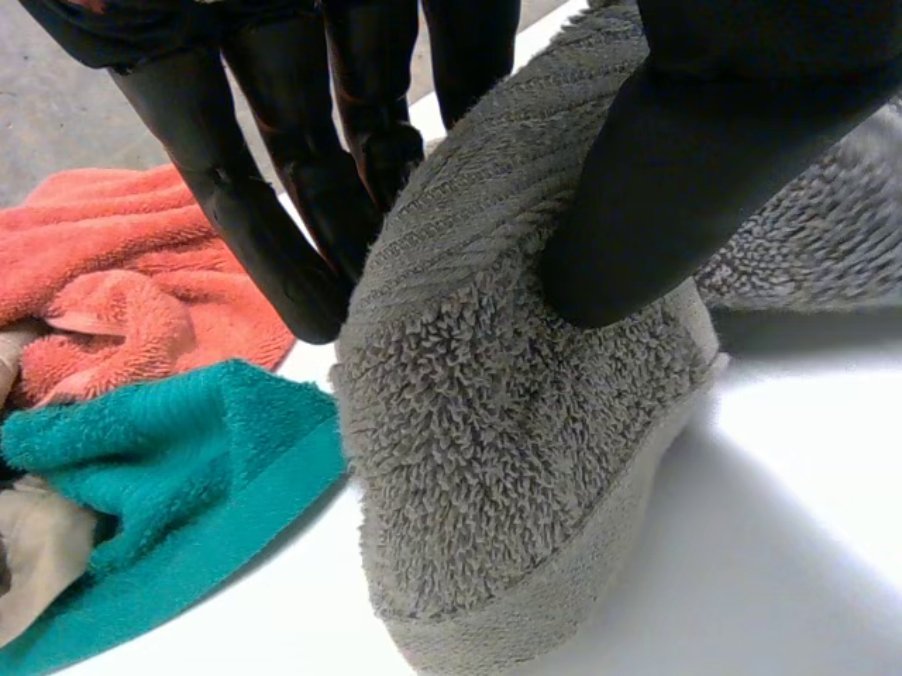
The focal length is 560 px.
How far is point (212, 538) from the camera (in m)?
0.178
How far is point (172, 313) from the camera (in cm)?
25.4
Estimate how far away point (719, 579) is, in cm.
11.7
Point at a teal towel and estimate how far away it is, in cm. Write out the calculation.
Pixel: (157, 465)
Edge pixels: (130, 386), (184, 609)
Size in pixels = √((184 - 130)² + (609 - 386)²) = 229 px
True size ≈ 8.5 cm
Distance from the camera = focal length × true size / size in pixels = 560 × 8.5 / 229 = 20.8 cm
